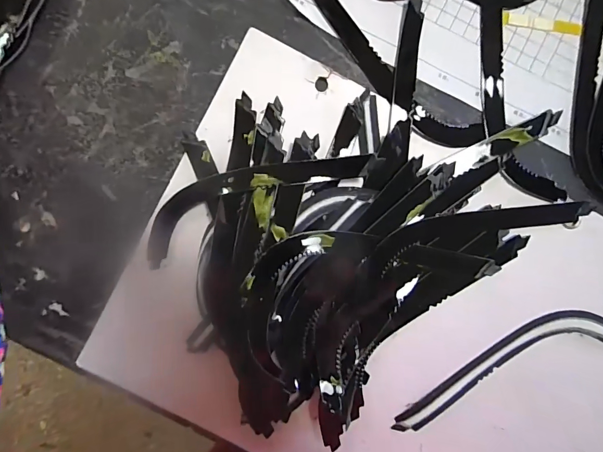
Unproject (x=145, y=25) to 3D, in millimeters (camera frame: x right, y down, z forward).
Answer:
(-128, -165, 307)

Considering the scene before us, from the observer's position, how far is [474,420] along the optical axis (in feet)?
1.069

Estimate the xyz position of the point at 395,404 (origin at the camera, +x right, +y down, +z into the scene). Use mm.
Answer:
(81, 152, 331)

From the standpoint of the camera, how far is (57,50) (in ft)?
1.028

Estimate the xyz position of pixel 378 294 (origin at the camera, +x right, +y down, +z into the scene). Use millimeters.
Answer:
(64, 56, 312)

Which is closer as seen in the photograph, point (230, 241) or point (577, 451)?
point (230, 241)

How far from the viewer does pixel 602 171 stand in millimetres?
312

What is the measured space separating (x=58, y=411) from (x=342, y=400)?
1216 mm

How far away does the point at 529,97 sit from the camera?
0.307m

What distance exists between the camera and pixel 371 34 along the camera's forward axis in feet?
0.998

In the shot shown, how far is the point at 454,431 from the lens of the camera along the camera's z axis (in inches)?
12.76

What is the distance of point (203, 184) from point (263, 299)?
0.344 feet

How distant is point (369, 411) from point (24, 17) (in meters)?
0.424

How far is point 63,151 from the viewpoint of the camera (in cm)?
31.9

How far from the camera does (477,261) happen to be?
0.311 metres

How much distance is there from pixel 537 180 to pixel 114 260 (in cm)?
36.2

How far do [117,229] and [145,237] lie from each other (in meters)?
0.024

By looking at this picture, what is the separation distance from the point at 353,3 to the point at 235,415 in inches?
14.04

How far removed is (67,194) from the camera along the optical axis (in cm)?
32.3
